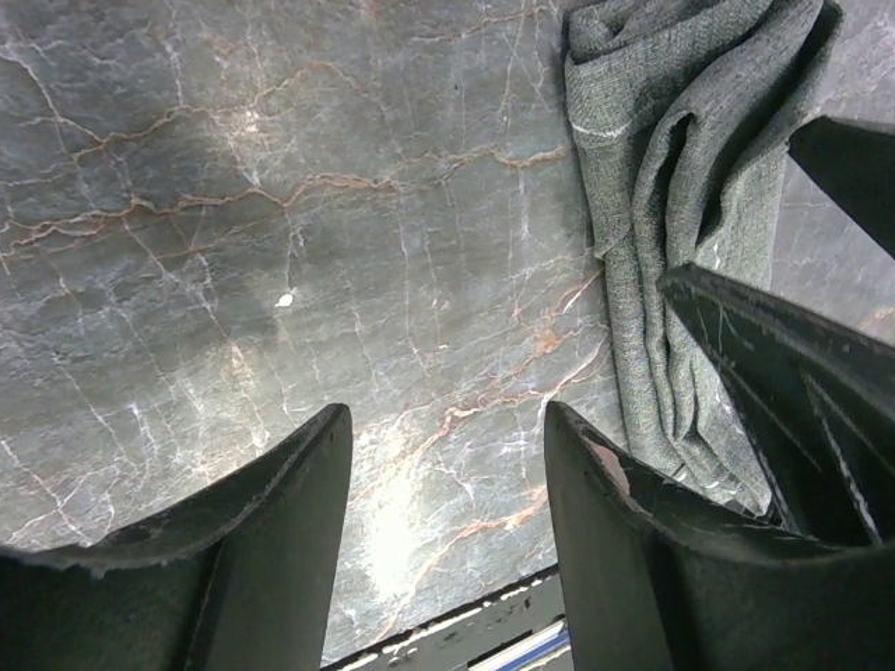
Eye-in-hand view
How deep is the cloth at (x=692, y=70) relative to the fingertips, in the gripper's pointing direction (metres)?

0.097 m from the fingertips.

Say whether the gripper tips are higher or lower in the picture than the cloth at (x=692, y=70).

In the picture, the gripper tips appear lower than the cloth at (x=692, y=70).

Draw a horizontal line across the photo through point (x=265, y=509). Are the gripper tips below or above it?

The gripper tips appear above point (x=265, y=509) in the photo.

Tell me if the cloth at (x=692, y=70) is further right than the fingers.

Yep.

